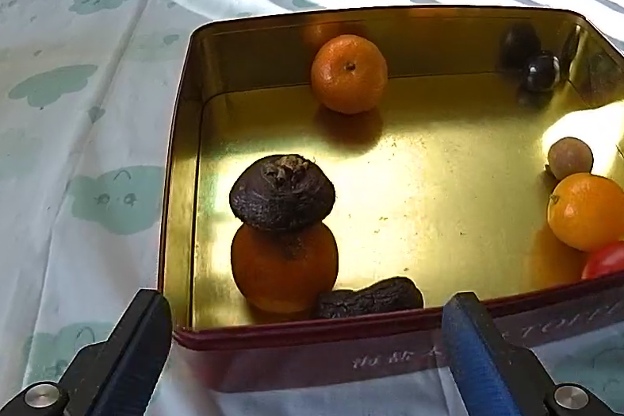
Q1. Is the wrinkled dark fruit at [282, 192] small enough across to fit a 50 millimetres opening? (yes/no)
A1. Yes.

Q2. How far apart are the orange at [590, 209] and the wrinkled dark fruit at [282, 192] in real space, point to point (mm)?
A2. 130 millimetres.

